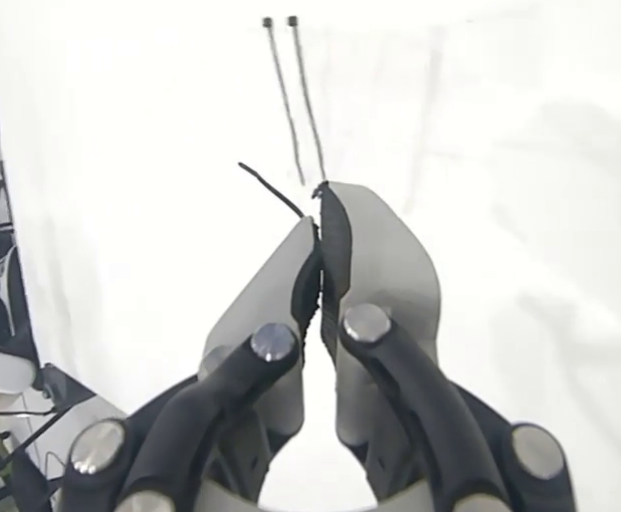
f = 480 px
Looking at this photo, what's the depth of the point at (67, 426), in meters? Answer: Roughly 2.964 m.
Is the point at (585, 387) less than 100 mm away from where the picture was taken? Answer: No
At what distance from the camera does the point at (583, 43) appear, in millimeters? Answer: I'd say 164 mm.
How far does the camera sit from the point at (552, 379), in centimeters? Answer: It's roughly 20.3 cm from the lens.
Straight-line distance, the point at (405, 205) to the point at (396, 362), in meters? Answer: Best guess: 0.169 m.
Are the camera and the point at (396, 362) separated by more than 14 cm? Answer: No
